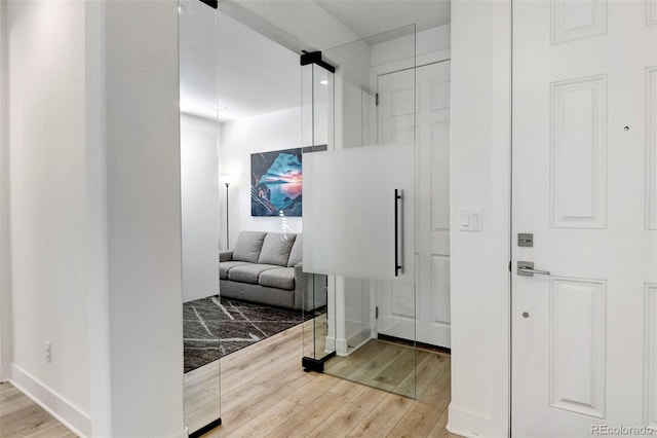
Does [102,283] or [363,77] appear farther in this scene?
[363,77]

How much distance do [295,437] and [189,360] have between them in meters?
0.70

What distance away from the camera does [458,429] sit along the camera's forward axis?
195 cm

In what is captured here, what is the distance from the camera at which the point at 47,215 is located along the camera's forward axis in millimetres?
2162

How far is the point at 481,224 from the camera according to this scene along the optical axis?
73.9 inches

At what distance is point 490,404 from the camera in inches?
73.5

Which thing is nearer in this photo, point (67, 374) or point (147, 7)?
point (147, 7)

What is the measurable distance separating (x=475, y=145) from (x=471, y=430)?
147 cm

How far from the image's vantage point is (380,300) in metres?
2.55

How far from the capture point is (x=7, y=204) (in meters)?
2.51

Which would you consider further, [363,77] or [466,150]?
[363,77]

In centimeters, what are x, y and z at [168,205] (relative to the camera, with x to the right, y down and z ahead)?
(-77, -7, 178)

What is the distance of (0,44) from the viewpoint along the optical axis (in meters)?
2.47

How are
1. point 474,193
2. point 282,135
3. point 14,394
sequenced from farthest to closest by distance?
point 282,135 > point 14,394 > point 474,193

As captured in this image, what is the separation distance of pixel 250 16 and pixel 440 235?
214 centimetres

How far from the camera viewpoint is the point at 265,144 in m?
5.77

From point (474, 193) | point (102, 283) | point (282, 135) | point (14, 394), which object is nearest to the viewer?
point (102, 283)

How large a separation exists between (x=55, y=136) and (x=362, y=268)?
1982mm

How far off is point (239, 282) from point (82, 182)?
320 cm

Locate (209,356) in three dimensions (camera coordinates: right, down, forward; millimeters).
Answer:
(-679, 785, 2105)

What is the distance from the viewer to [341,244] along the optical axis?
2553 mm

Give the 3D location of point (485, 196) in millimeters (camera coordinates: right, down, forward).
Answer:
(797, -112, 1870)

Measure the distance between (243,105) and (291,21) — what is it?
290cm
